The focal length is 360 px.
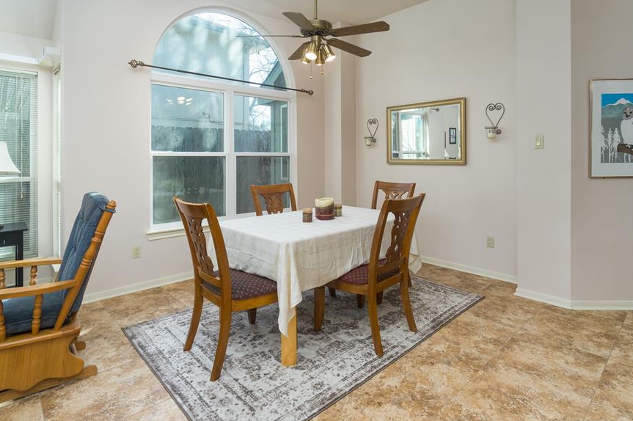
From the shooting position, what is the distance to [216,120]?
13.4 feet

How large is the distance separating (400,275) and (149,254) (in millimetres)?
2497

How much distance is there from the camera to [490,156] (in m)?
3.66

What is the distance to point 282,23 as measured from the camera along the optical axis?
4.53 metres

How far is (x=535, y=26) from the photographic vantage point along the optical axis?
9.62 feet

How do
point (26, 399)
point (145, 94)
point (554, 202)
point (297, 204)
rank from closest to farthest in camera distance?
point (26, 399) < point (554, 202) < point (145, 94) < point (297, 204)

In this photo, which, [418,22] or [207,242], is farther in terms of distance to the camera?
[418,22]

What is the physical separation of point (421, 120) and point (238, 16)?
2464 millimetres

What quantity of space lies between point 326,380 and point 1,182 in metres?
3.50

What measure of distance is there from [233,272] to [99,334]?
1126mm

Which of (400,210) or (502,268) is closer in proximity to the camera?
(400,210)

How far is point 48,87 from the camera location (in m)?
3.63

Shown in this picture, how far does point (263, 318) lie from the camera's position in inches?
112

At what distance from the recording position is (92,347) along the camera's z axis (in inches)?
98.2

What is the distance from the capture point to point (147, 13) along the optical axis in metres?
3.46

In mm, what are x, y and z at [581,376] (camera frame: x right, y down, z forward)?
(1491, 932, 1993)

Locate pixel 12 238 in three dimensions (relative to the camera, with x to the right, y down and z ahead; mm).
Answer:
(-2466, 219, 3095)

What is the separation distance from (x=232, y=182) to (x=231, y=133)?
0.56m

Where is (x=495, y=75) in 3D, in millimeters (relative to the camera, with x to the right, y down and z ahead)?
(1830, -1374, 3545)

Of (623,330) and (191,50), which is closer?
(623,330)

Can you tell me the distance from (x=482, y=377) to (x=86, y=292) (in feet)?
10.5

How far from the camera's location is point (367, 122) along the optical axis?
4821 mm

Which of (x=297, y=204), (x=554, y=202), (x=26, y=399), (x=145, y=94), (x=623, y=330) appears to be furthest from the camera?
(x=297, y=204)
